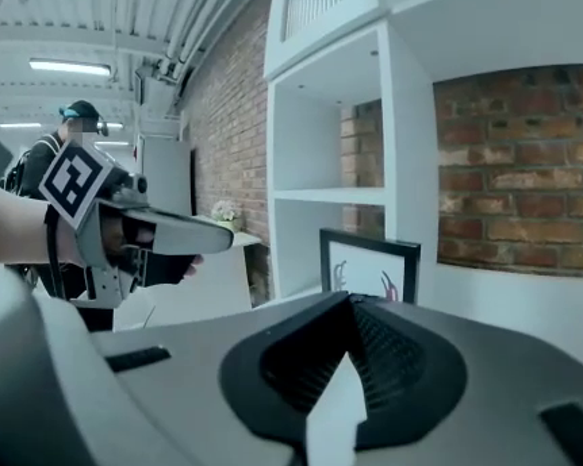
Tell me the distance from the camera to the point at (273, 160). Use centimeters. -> 41.5 centimeters
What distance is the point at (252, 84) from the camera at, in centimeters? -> 103.7 centimeters
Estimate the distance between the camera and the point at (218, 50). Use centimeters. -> 150.3 centimeters
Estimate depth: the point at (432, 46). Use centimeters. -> 18.9 centimeters
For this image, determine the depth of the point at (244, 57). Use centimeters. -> 109.5 centimeters
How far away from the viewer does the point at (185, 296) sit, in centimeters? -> 95.1 centimeters
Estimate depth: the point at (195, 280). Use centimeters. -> 96.5 centimeters
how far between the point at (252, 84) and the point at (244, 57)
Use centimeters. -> 31.7 centimeters
